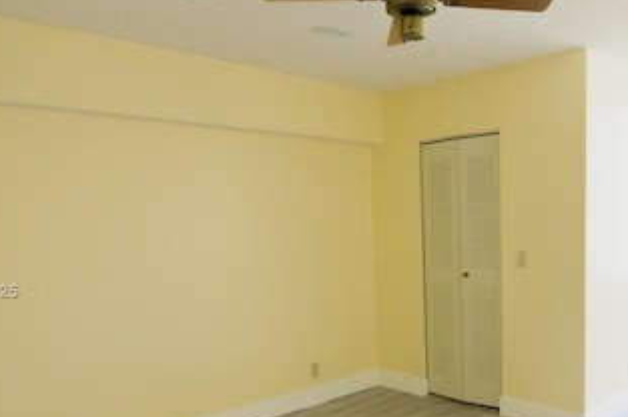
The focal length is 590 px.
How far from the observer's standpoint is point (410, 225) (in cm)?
527

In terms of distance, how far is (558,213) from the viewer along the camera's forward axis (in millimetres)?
4073

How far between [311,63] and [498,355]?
8.67ft

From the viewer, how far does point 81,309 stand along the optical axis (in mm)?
3980

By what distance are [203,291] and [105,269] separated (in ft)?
2.34

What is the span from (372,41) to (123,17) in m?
1.44

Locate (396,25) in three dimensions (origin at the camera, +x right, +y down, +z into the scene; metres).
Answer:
(0.39, -0.82, 2.81)

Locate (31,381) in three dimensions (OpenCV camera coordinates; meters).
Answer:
(-1.68, 1.07, 3.76)

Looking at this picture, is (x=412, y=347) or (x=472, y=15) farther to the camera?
(x=412, y=347)

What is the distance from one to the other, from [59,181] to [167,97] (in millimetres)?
876

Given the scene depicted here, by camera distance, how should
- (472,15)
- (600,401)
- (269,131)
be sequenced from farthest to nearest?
(269,131) → (600,401) → (472,15)

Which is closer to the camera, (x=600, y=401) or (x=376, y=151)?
(x=600, y=401)

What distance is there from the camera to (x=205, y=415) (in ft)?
14.5

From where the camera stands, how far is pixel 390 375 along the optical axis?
5.41 m

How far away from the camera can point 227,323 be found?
4.62 metres

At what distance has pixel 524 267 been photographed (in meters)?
4.29

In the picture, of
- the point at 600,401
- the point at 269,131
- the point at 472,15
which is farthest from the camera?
the point at 269,131

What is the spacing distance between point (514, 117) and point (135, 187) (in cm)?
273

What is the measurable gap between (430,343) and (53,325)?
2.93m

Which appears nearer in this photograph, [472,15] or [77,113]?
[472,15]

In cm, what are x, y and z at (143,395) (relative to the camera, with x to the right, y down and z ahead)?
(-116, 131, 416)

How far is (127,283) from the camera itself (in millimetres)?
4177

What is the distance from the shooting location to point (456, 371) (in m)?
4.83
